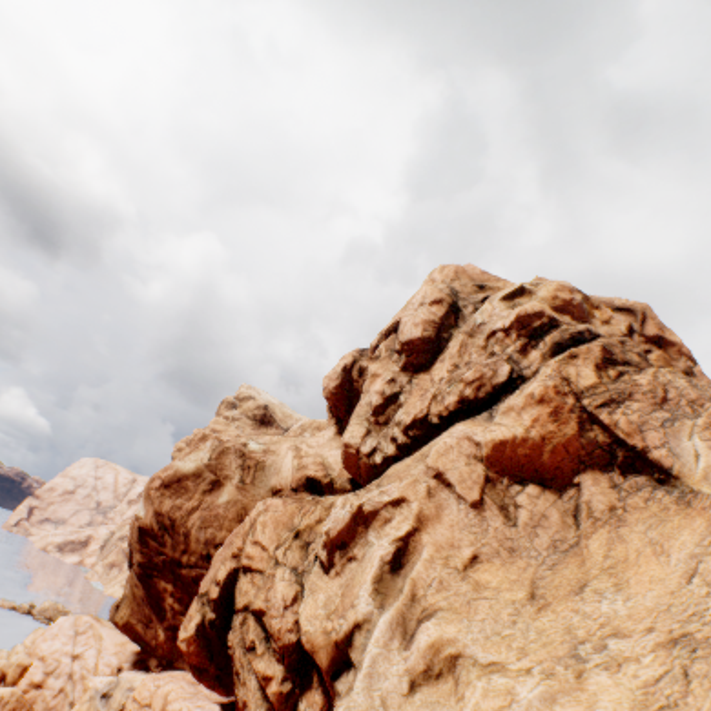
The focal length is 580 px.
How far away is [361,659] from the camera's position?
50.0ft

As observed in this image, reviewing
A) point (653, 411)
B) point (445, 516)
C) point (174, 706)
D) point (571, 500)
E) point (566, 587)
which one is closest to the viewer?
point (566, 587)

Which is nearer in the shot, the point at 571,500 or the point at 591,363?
the point at 571,500

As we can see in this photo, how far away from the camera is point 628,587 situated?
16305 mm

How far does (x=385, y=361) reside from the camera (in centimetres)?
2534

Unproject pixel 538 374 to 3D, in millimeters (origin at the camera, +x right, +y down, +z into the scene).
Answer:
(6393, 819, 21304)

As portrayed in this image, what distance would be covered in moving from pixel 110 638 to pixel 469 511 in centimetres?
3537

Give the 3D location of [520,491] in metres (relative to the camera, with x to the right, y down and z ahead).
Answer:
(5.40, 4.62, 19.58)

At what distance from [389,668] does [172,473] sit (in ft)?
76.8

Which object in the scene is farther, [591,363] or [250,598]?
[591,363]

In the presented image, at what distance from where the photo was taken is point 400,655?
14317 mm

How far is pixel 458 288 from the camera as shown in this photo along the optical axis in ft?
88.1

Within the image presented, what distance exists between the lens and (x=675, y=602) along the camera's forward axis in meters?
15.7

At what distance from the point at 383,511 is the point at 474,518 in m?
2.94

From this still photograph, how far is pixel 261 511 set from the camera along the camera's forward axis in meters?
22.5

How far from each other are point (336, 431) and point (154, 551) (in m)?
13.6

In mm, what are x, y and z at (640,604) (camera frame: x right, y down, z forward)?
(7515, 6698, 15680)

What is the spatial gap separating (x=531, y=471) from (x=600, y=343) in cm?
667

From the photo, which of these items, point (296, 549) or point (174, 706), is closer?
point (296, 549)

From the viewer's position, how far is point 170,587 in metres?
33.4

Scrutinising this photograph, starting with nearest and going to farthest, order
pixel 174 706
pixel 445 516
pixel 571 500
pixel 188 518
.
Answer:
pixel 445 516 < pixel 571 500 < pixel 174 706 < pixel 188 518

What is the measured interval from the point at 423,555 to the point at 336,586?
119 inches

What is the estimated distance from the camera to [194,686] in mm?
28580
